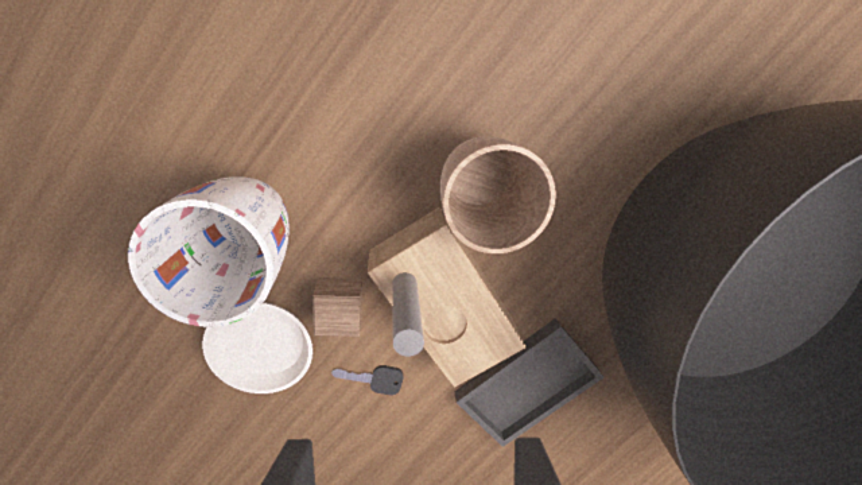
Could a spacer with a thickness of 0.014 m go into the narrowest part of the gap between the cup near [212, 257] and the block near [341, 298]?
yes
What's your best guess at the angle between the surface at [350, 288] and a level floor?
approx. 90 degrees
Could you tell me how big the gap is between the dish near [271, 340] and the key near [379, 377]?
approx. 0.021 m
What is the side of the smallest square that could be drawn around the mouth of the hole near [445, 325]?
approx. 0.028 m
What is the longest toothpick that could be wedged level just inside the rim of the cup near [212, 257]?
approx. 0.061 m
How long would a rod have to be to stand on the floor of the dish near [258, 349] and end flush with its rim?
approx. 0.011 m
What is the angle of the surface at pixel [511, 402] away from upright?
approx. 90 degrees
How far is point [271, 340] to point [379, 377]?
approx. 0.084 m
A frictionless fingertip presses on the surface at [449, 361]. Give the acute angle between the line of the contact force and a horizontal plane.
approx. 90 degrees
